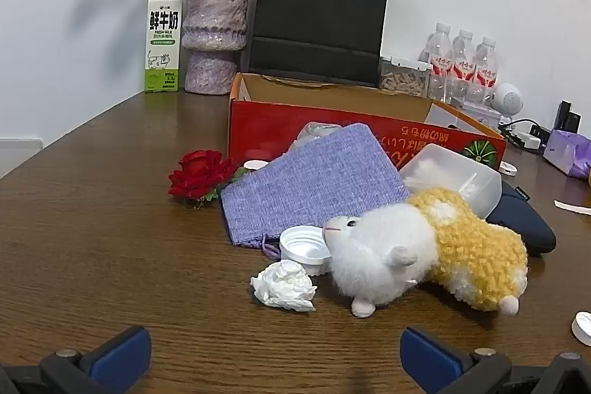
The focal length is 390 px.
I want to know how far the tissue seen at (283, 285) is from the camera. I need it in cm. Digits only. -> 22.2
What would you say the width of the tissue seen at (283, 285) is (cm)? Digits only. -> 3.6
